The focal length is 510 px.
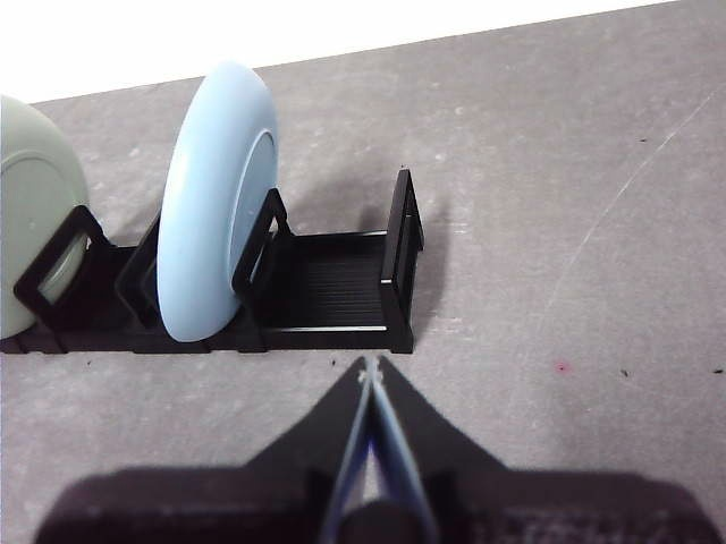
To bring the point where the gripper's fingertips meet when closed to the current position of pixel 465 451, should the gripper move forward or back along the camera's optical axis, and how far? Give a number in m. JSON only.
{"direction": "back", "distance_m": 0.049}

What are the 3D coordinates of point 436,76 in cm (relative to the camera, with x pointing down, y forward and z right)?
(-24.5, 64.6, 8.1)

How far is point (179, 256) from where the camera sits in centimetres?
28.7

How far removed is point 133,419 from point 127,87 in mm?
651

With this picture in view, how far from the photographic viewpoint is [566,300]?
0.373 meters

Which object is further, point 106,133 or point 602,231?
point 106,133

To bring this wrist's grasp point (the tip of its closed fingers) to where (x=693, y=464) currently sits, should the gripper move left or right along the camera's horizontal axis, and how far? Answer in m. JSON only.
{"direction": "right", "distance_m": 0.177}

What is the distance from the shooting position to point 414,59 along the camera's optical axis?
0.691 meters

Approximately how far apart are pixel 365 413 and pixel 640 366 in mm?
280

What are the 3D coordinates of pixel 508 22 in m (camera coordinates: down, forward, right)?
(-0.338, 0.698, 0.185)

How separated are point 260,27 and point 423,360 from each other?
601 millimetres

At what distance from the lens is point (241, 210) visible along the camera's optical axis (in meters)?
0.332

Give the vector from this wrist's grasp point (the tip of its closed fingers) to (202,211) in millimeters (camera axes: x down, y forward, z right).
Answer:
(-59, 152, -94)

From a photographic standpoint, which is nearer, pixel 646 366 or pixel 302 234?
pixel 646 366

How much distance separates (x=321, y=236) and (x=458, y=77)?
31.3cm

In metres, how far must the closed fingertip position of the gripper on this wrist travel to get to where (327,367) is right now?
0.253

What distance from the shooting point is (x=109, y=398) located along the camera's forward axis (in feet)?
1.324

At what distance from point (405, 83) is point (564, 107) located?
8.10 inches

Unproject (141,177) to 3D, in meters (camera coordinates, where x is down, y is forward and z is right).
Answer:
(-0.115, 0.634, -0.285)

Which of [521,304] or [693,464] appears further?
[521,304]

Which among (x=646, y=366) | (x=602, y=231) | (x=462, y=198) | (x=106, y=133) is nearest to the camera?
(x=646, y=366)

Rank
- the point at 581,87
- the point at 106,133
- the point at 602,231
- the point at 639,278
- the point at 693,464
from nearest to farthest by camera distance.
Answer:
the point at 693,464 < the point at 639,278 < the point at 602,231 < the point at 581,87 < the point at 106,133

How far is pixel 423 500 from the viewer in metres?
0.073

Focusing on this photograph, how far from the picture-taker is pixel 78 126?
0.774 m

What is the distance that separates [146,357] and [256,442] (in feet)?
0.462

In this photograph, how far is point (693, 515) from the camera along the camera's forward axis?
5.3 cm

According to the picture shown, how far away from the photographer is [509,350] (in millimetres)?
356
